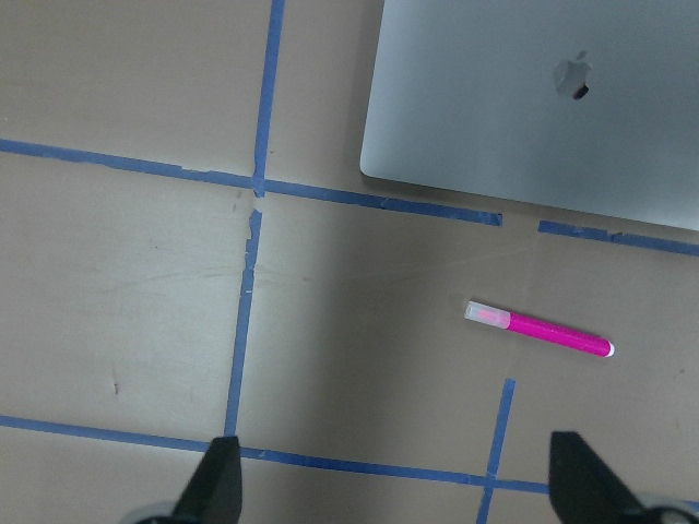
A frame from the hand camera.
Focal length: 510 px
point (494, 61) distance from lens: 16 in
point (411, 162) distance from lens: 16 in
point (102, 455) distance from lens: 18 in
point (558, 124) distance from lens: 16 in
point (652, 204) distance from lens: 17 in
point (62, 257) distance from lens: 17 in
